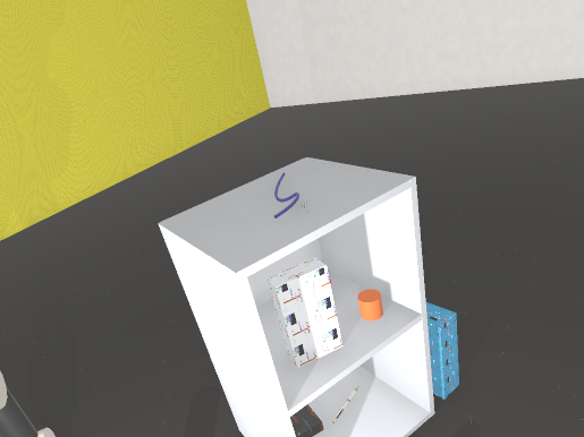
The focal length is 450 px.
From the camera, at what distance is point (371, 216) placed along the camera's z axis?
2.739 feet

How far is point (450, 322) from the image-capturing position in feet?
3.005

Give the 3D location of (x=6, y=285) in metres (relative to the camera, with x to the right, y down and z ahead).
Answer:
(-1.348, 0.315, 2.050)

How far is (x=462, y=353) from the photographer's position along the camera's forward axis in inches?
42.94

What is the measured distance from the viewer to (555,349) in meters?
1.046

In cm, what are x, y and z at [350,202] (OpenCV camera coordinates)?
(9.0, -2.5, 69.2)

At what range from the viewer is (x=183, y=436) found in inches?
40.28

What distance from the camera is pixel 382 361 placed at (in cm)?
100.8

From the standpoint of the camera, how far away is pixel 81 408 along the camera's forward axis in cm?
118.4

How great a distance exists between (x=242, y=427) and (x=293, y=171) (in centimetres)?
57.7

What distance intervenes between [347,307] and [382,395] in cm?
27.1

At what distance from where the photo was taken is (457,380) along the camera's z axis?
0.996m

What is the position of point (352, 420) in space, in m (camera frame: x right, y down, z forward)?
(0.134, 0.445, 0.956)

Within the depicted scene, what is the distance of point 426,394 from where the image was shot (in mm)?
918
